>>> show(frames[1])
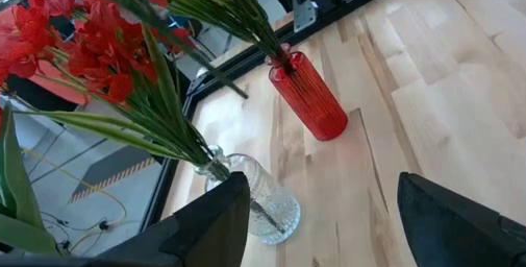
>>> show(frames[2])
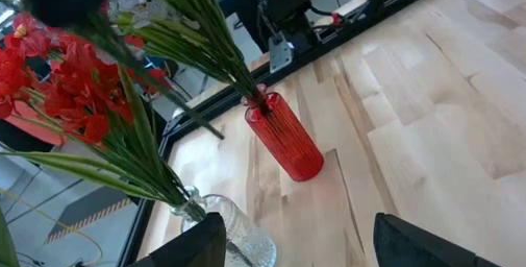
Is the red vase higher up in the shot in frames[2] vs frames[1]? no
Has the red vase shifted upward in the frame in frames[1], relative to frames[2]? yes
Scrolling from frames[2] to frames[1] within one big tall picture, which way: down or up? down
